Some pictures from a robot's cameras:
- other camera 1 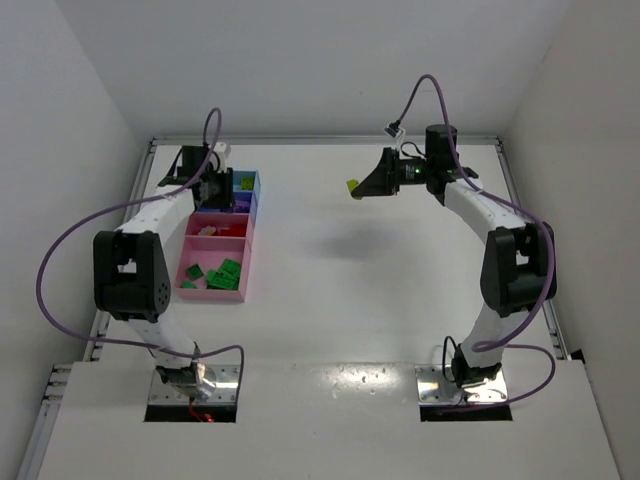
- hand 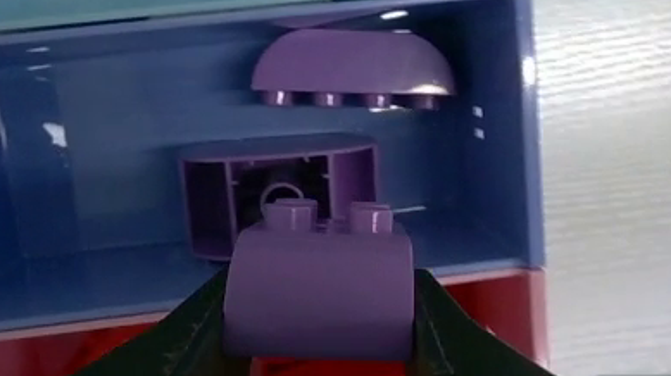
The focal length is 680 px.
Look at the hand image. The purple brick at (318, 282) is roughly 1.2 inches across.
